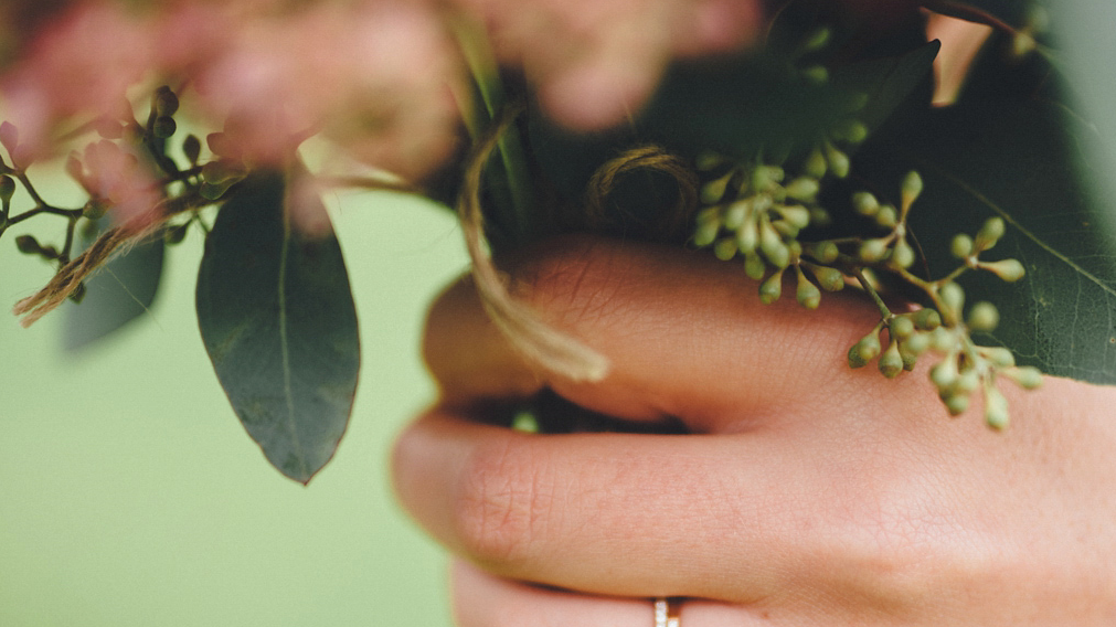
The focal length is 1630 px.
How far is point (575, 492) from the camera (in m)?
0.200
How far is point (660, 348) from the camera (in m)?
0.193
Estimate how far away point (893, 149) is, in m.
0.188
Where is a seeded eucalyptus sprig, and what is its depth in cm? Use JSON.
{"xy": [867, 269], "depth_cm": 17.7}
